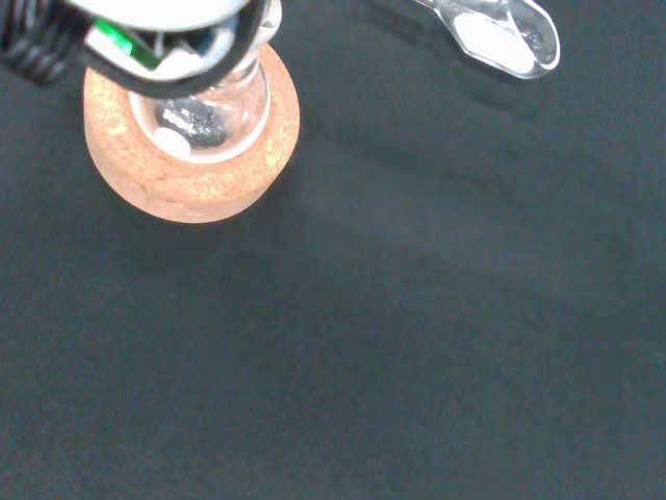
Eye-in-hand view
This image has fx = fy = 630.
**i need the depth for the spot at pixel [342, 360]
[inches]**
10.4 in

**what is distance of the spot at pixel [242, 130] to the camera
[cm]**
23.5 cm

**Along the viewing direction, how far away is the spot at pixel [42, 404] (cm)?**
22.0 cm

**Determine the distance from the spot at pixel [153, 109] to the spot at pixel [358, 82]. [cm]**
11.0 cm

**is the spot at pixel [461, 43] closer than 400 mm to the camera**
yes

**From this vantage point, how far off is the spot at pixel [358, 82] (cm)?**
29.8 cm

